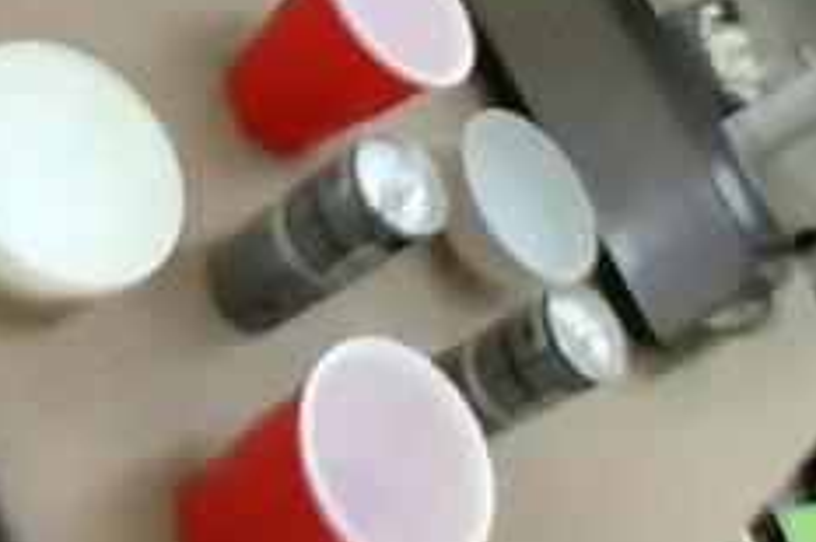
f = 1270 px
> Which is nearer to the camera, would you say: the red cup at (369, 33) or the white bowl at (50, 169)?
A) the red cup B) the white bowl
B) the white bowl
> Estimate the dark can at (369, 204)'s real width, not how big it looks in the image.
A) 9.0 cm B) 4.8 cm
B) 4.8 cm
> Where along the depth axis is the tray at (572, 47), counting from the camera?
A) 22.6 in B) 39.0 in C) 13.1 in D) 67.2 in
B) 39.0 in
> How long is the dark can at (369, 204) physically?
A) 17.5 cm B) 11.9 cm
B) 11.9 cm
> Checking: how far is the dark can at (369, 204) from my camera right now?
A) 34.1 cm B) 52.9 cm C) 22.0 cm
B) 52.9 cm
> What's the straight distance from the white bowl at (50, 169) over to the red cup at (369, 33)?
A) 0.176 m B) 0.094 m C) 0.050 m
A) 0.176 m
